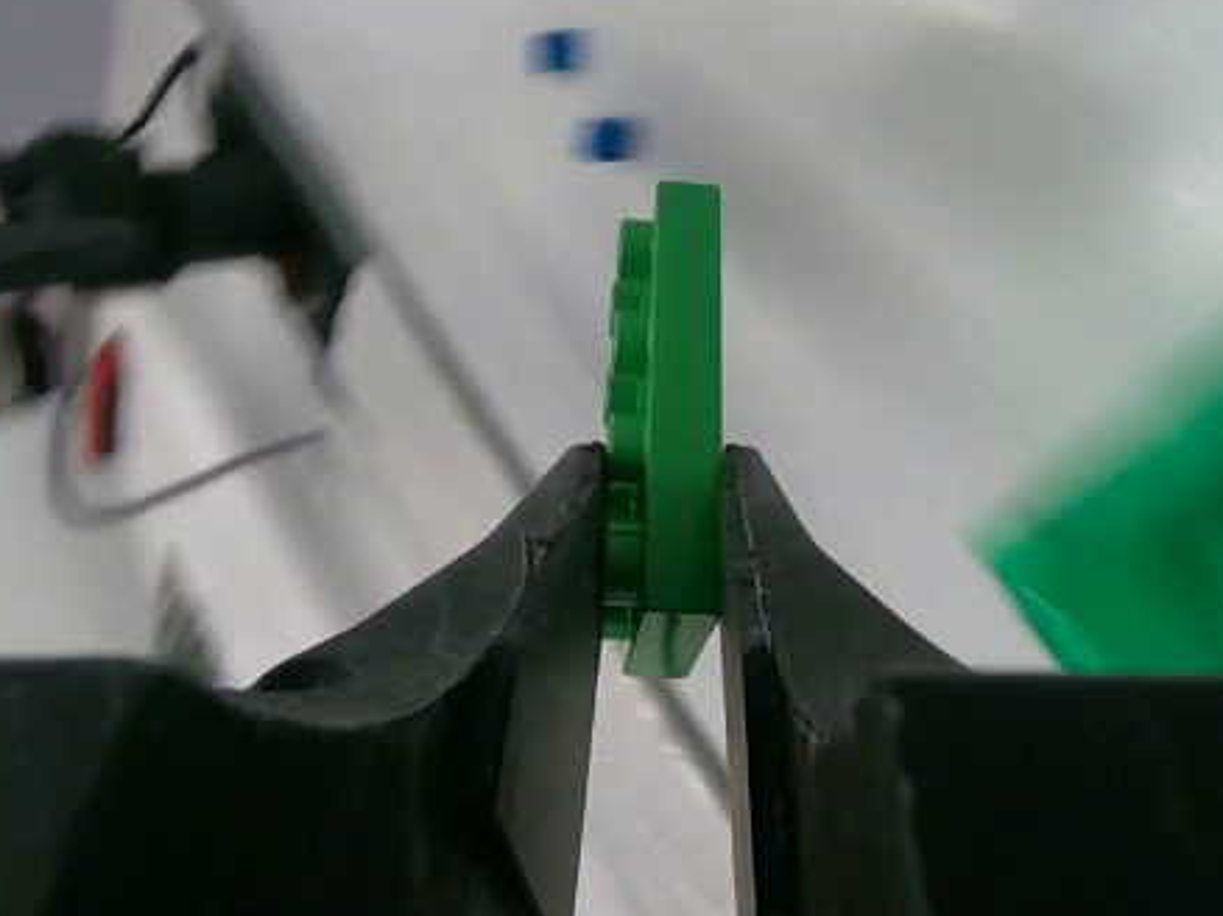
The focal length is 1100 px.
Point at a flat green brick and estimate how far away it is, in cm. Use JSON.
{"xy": [682, 403], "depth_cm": 14.2}
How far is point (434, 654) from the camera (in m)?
0.079
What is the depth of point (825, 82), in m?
0.337
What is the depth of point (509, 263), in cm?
48.4
